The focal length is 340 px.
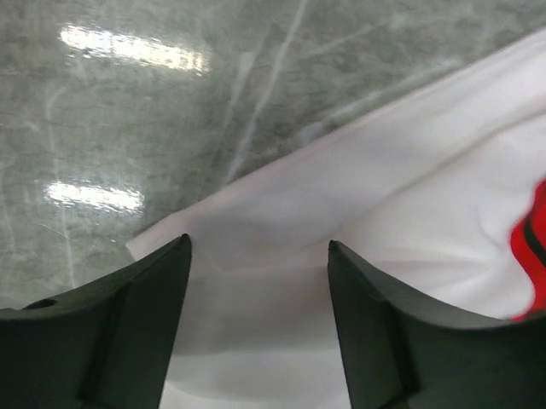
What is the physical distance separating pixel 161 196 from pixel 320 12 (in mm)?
108

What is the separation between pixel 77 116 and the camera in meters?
0.139

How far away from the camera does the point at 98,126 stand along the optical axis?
14.2cm

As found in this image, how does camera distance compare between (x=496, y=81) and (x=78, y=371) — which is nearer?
(x=78, y=371)

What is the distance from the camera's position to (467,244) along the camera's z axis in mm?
162

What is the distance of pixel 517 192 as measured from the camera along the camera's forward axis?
0.165m

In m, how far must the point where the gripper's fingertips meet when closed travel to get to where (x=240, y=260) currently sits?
0.016

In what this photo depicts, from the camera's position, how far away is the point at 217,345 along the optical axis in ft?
0.538

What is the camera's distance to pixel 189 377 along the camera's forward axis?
16.4cm

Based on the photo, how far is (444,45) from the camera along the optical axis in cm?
15.8

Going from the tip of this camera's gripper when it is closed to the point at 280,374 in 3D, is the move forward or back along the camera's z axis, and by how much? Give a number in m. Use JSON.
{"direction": "forward", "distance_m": 0.021}

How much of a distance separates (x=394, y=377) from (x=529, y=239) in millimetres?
153

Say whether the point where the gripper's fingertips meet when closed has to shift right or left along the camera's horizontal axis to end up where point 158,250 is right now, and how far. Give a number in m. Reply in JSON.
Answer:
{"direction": "left", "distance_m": 0.037}

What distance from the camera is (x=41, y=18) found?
12.8 cm

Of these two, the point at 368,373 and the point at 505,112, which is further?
the point at 505,112

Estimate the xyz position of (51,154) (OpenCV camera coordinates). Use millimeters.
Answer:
(-94, -22, 141)

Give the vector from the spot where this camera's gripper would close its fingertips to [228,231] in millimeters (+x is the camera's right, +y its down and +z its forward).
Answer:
(-15, -6, 8)

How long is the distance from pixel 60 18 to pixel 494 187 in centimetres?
20.5

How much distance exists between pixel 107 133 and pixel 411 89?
14.2 centimetres

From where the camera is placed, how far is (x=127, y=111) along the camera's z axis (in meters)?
0.142

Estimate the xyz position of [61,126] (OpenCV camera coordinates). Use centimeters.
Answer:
(-8.8, -3.4, 13.9)

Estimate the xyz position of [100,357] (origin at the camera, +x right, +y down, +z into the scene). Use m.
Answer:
(-0.038, 0.033, 0.073)

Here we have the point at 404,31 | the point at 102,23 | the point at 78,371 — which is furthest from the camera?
the point at 404,31

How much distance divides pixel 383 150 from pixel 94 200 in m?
0.136

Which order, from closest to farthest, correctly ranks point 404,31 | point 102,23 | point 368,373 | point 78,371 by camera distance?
point 78,371 < point 368,373 < point 102,23 < point 404,31

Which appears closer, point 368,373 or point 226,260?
point 368,373

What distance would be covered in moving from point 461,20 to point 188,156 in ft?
0.469
